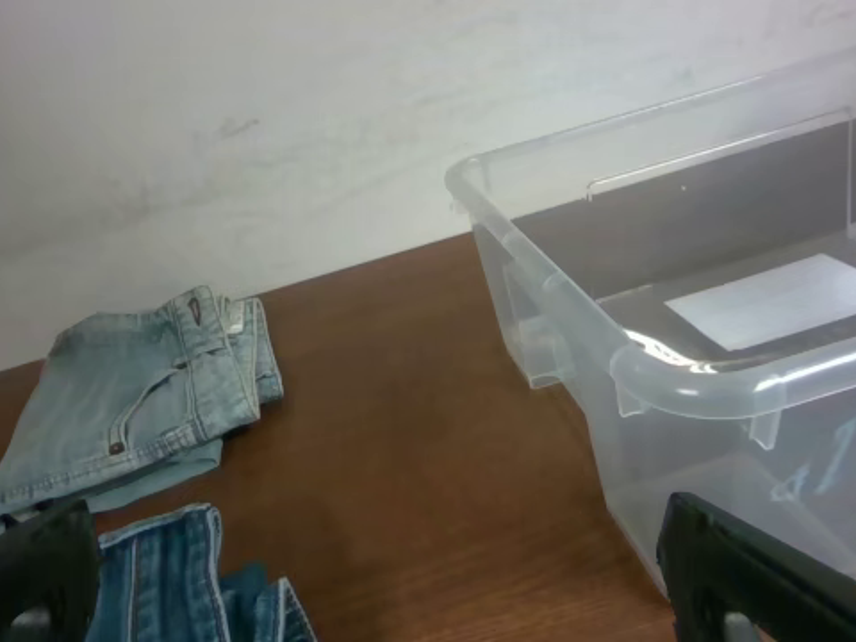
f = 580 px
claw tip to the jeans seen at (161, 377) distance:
417 millimeters
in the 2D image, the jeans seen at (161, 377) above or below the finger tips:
above
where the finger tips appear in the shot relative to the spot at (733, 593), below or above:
above
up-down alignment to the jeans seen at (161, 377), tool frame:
down 175 millimeters
